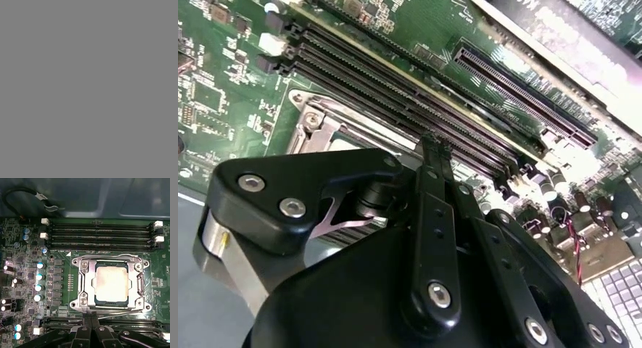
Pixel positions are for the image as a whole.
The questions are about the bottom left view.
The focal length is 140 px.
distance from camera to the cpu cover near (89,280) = 7.0 inches.
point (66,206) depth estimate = 7.1 inches.
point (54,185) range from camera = 5.6 inches.
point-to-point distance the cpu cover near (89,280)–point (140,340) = 3.6 inches.
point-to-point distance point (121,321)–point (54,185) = 6.8 inches.
